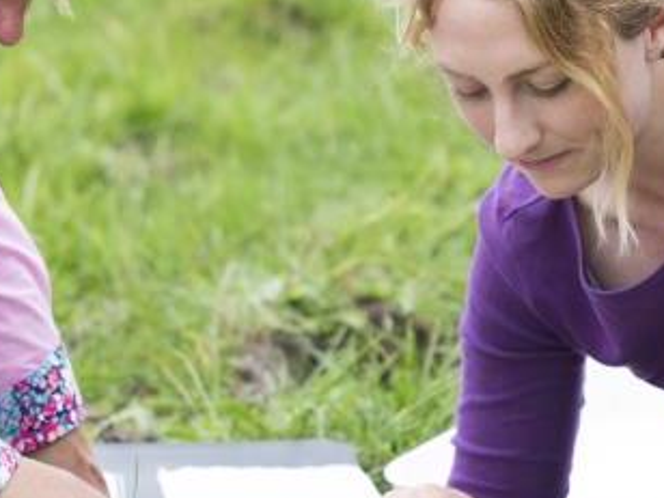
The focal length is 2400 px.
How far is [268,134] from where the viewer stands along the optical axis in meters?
5.02

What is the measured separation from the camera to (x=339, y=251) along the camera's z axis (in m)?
4.37

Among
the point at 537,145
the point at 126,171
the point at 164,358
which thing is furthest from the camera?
the point at 126,171

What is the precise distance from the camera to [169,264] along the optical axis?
440cm

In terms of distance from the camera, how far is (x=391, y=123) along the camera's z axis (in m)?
4.95

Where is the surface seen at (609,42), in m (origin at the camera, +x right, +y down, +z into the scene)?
(0.29, -0.22, 2.51)

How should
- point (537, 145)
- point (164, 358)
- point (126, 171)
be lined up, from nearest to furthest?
point (537, 145) → point (164, 358) → point (126, 171)

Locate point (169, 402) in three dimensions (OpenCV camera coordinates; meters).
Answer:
(-0.26, 0.25, 3.90)

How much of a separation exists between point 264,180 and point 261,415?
38.9 inches

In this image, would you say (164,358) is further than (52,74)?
No

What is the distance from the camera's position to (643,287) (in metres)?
2.74

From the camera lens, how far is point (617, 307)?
109 inches

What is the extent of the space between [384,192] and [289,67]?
90cm

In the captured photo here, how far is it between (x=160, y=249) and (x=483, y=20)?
2.03 metres

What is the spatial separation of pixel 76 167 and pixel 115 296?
618 mm

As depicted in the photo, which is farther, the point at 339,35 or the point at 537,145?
the point at 339,35

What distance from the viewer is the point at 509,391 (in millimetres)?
3008

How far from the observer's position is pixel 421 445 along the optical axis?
11.8 ft

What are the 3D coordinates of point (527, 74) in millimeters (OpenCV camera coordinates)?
(204, -183, 2511)

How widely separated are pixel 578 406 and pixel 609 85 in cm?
66

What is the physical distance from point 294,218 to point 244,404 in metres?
0.75

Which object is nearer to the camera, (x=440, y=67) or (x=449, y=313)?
(x=440, y=67)

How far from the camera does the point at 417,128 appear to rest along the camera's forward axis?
4912mm
